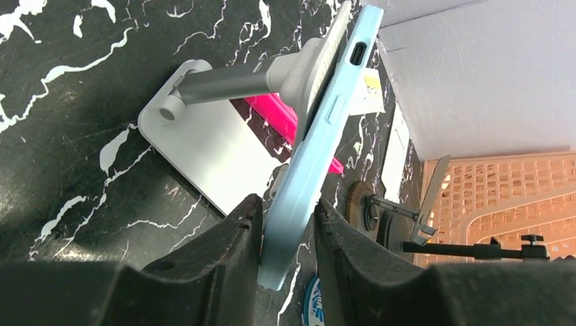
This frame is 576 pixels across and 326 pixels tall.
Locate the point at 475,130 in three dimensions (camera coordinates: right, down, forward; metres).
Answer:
(0.361, -0.062, 0.647)

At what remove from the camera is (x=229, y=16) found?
26.4cm

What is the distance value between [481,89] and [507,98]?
0.047 metres

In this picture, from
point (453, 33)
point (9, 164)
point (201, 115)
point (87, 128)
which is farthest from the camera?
point (453, 33)

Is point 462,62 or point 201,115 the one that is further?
point 462,62

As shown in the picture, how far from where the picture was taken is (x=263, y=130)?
0.956 ft

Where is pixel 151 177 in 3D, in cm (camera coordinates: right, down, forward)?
(-8.0, 0.9, 20.0)

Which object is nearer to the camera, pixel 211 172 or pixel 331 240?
pixel 331 240

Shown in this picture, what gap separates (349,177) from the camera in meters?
0.427

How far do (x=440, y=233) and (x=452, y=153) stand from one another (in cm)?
17.7

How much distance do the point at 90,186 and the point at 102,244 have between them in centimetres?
3.1

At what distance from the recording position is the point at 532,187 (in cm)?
61.5

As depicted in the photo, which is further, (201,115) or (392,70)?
(392,70)

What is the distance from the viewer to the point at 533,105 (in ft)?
1.861

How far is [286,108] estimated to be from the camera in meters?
0.283

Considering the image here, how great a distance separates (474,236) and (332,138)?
2.256ft

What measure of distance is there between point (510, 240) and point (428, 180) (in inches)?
8.57

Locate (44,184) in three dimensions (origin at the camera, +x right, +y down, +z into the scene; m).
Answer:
(-0.111, 0.010, 0.156)

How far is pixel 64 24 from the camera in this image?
167 mm

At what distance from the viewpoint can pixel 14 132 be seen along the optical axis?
0.148 meters

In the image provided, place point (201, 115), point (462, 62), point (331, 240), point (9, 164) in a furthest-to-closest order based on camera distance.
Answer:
point (462, 62), point (201, 115), point (9, 164), point (331, 240)

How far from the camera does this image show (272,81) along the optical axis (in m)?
0.157
